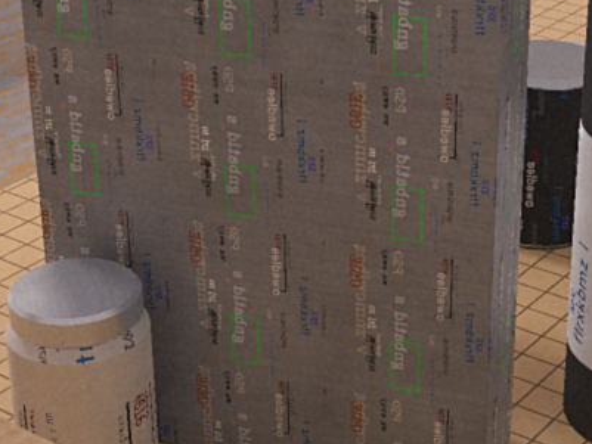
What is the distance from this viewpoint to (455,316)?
65.9cm

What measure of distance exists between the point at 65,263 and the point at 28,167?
185.0cm

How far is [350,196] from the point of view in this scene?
651 millimetres

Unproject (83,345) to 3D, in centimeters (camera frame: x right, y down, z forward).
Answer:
(-9.0, 5.2, 65.7)

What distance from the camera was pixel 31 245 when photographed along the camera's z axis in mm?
933

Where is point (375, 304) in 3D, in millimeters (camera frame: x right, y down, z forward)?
(35, 36, 670)

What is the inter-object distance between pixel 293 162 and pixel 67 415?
146mm

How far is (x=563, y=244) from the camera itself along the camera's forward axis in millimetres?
910

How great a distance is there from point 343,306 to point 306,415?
6.3 cm

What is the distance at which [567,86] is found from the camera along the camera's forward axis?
864 millimetres

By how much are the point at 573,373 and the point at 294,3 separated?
24.2 cm

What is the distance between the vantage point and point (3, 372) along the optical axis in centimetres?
80.7

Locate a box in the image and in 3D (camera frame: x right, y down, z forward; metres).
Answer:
[291, 132], at (-0.002, -0.038, 0.647)

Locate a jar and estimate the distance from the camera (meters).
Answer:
(84, 363), 0.658 meters

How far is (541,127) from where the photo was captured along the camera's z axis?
0.88 meters

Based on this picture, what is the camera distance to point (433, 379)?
26.67 inches
